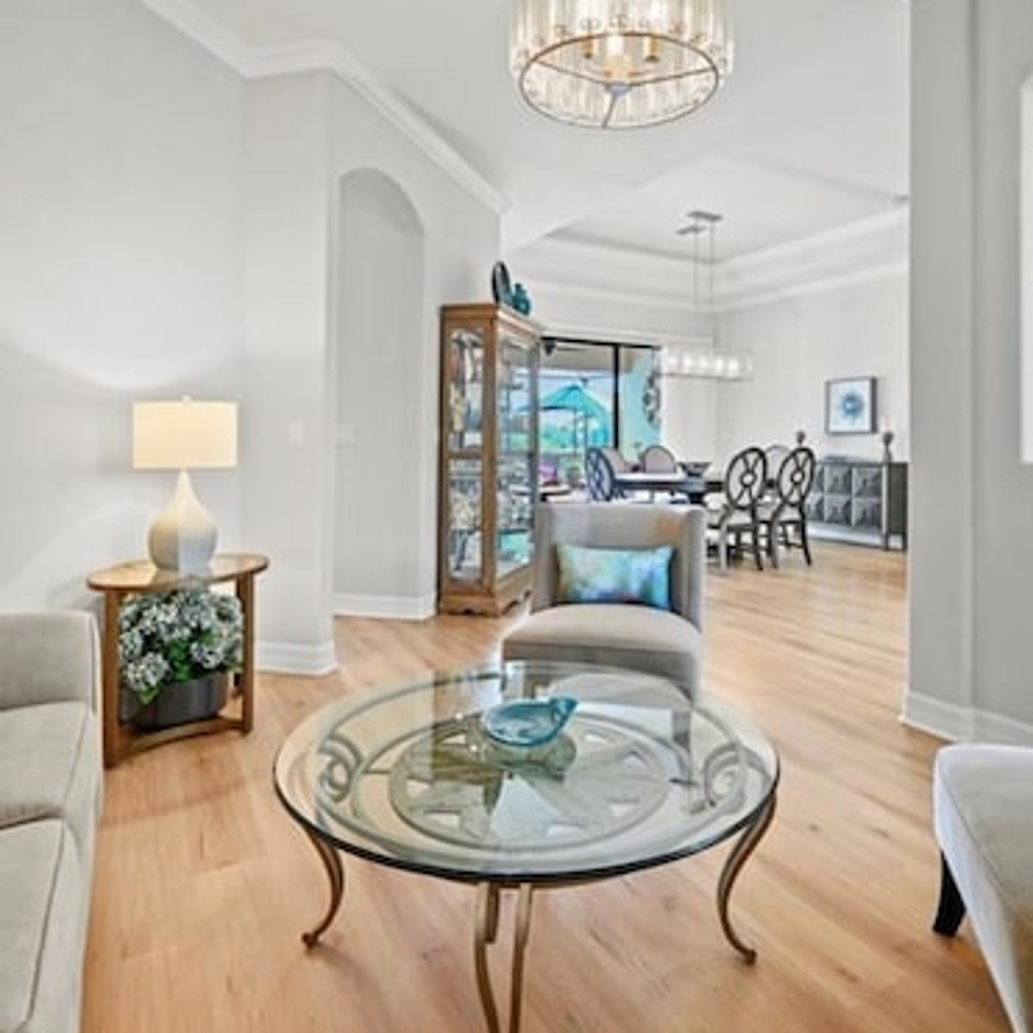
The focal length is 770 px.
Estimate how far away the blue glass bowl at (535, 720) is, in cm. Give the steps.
Opposite edges: (480, 721), (574, 713)
True size ≈ 22.3 cm
Size in the image = sqrt((574 - 480)^2 + (721 - 713)^2) = 94 px
Depth = focal length * true size / size in the image = 770 * 22.3 / 94 = 182.7 cm
